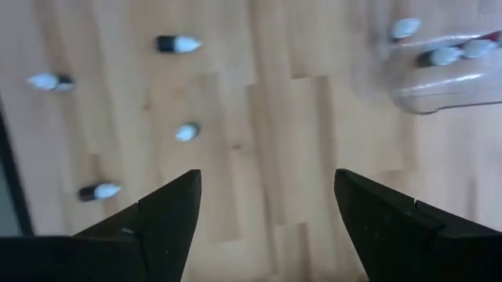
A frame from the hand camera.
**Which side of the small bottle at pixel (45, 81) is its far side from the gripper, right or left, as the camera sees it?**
left

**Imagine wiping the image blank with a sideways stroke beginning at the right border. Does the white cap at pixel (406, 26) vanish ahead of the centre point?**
yes

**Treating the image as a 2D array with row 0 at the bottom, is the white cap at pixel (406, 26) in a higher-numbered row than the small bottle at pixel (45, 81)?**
yes

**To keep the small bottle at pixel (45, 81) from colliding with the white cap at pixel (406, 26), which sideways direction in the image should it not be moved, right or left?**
right

